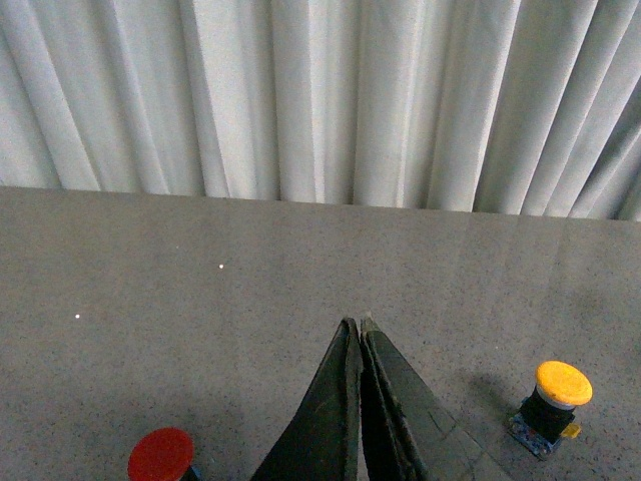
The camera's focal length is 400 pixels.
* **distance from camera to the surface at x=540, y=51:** 54.5 centimeters
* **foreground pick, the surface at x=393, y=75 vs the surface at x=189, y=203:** The surface at x=393, y=75
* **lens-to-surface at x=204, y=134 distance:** 64.5 centimeters
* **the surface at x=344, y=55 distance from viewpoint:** 60.5 centimeters
